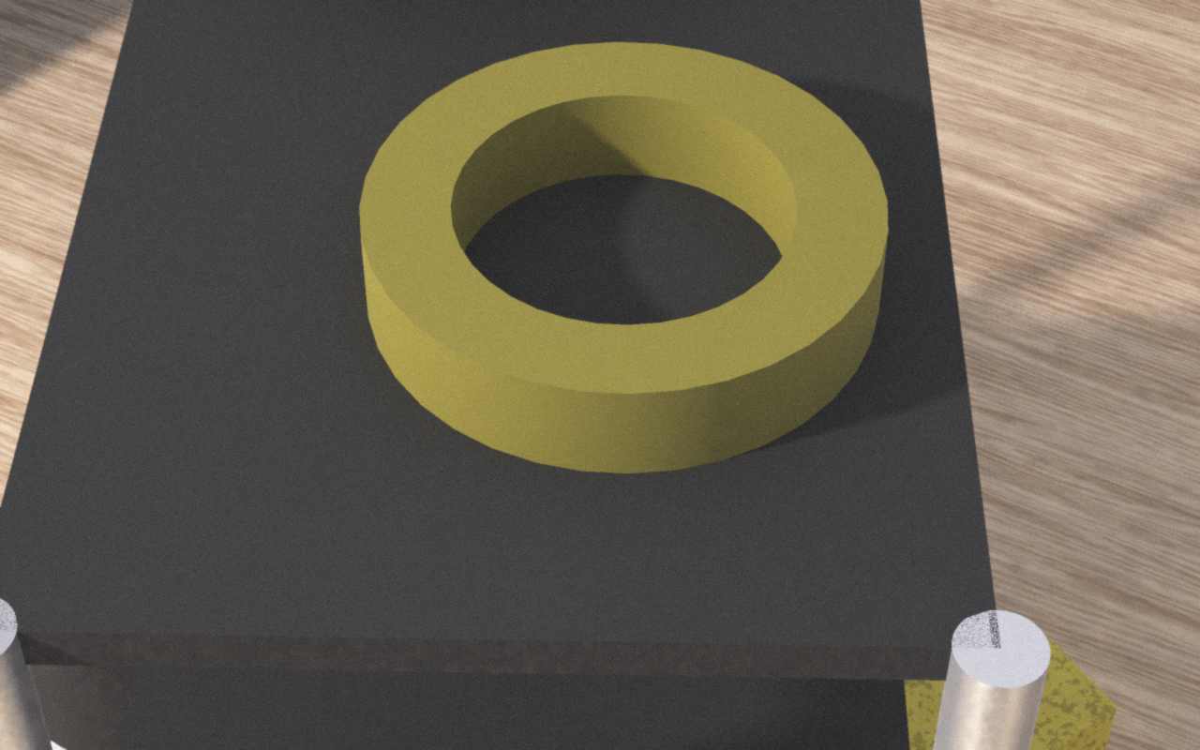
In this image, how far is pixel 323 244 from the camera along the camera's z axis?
1.793ft

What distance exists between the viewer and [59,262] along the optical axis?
1339mm

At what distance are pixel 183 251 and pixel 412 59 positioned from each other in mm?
87

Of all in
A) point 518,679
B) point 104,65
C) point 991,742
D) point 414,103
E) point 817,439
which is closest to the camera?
point 991,742

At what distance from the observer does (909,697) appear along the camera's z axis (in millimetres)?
1078

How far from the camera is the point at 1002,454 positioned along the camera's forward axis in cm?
123.7

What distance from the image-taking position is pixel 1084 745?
108.0 cm

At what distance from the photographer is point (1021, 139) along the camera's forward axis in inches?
55.79

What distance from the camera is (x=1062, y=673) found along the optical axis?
3.569 ft

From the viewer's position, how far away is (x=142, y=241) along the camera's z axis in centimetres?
54.7

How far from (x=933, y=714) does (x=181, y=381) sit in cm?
62.5

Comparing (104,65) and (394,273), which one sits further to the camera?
(104,65)

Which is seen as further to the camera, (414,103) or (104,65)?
(104,65)

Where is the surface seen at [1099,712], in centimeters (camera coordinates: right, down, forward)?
(22.6, 15.3, 107.3)

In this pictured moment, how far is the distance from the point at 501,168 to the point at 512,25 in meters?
0.072

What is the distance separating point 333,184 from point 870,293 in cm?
13.6

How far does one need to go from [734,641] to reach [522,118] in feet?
0.465

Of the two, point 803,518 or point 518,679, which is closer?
point 803,518

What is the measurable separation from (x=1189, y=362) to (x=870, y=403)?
0.817m

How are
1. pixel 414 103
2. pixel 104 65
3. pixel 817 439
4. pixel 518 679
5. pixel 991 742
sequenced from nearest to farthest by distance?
pixel 991 742
pixel 817 439
pixel 414 103
pixel 518 679
pixel 104 65

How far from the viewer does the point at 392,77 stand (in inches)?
23.22

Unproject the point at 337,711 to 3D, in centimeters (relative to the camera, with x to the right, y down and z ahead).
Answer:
(-6.8, 8.8, 61.7)

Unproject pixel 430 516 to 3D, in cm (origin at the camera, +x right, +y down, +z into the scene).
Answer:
(-3.5, 2.9, 48.8)
